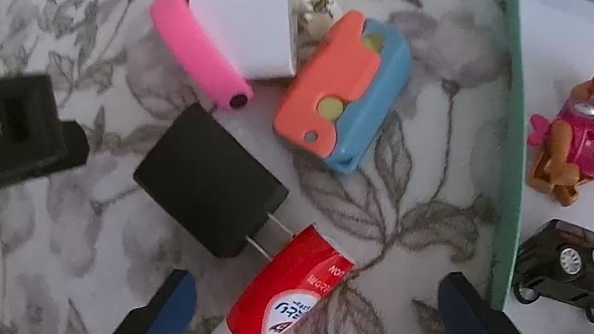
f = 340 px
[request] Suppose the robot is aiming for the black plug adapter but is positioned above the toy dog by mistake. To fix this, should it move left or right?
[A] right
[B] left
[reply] B
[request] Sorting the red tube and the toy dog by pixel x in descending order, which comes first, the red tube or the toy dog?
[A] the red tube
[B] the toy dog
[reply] B
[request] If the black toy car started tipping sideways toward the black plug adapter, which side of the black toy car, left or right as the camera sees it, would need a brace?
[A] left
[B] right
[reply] A
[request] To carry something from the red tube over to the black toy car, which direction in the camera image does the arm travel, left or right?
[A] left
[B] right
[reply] B
